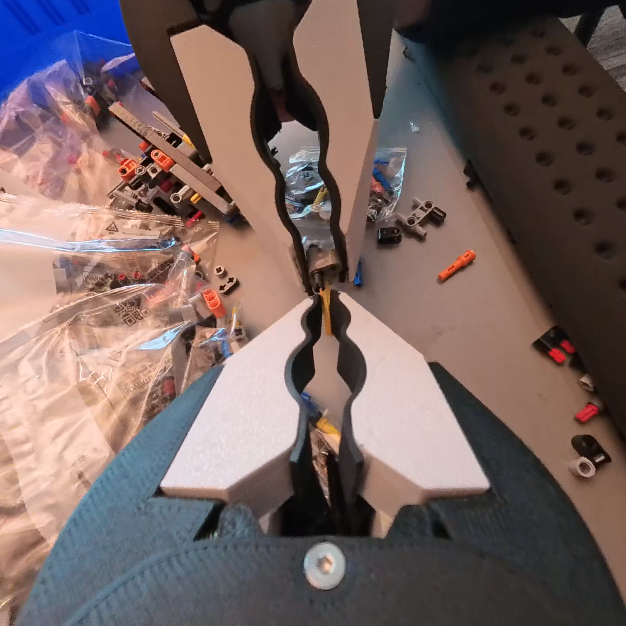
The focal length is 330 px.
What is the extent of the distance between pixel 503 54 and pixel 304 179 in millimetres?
157

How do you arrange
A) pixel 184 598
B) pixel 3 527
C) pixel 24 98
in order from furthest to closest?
pixel 24 98
pixel 3 527
pixel 184 598

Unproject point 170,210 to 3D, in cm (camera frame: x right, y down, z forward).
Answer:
(-10.7, -7.6, 26.6)

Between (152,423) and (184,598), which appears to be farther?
(152,423)

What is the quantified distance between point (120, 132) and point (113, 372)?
21.7 cm

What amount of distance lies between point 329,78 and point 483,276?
13.5cm

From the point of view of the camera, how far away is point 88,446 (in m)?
0.174

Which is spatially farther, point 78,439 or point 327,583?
point 78,439

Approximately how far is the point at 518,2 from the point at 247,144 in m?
0.243

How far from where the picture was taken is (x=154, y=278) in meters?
0.233

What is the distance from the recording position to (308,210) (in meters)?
0.237

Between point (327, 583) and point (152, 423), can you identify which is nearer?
point (327, 583)

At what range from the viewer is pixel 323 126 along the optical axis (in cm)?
13.8

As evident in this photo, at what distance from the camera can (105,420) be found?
18.1 cm

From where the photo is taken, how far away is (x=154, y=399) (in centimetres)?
19.3

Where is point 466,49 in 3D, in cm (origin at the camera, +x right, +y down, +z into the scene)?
(10.8, -18.1, 24.1)

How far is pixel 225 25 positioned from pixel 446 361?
0.179m

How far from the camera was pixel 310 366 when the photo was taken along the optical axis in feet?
0.354

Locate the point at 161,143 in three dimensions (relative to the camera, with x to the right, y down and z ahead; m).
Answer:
(-0.103, -0.116, 0.245)

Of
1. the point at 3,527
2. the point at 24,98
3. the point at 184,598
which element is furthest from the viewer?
the point at 24,98

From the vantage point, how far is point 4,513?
156 millimetres

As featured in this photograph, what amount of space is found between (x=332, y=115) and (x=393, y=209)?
10.6cm

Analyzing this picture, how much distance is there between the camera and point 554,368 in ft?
0.554
